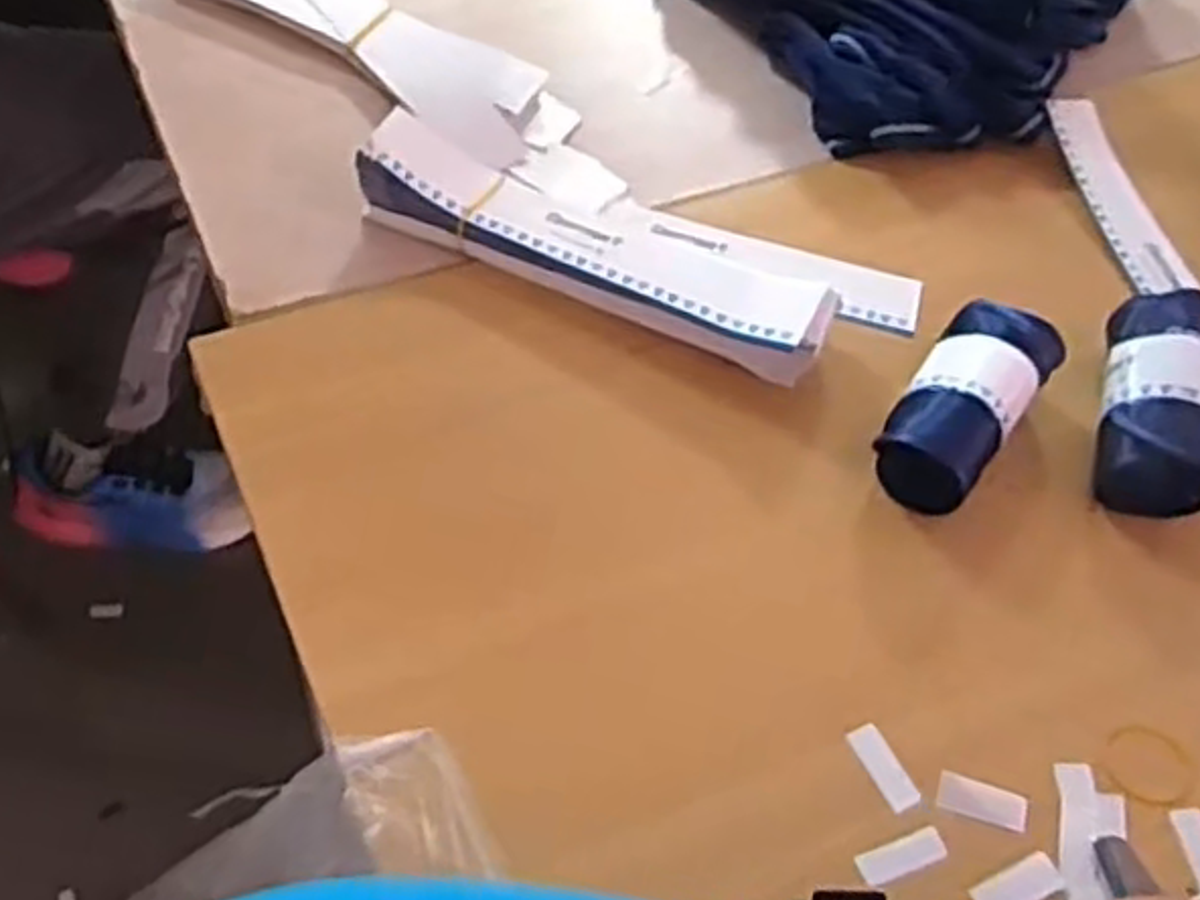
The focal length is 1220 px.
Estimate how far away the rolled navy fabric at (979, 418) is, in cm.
53.4
